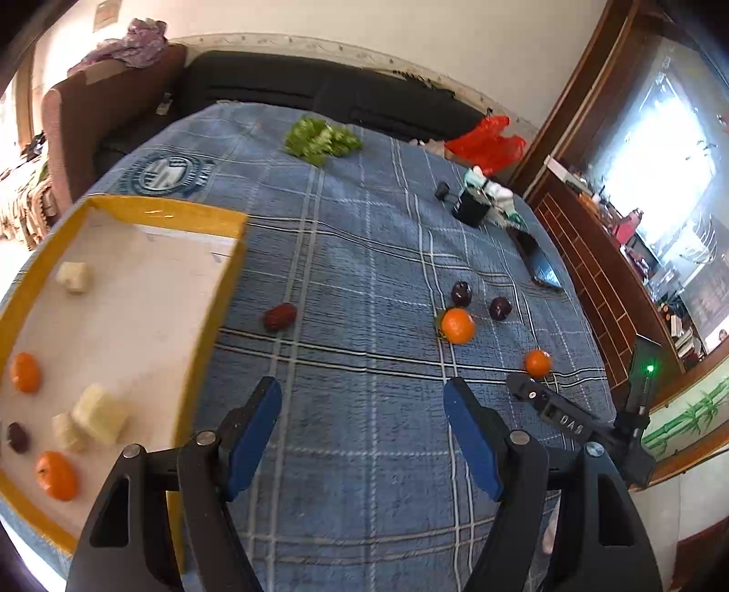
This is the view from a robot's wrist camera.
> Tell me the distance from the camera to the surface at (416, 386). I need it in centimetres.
23.7 cm.
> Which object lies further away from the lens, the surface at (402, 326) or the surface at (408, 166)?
The surface at (408, 166).
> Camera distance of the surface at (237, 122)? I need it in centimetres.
43.8 cm.
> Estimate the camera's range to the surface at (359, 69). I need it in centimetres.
107.7 cm.
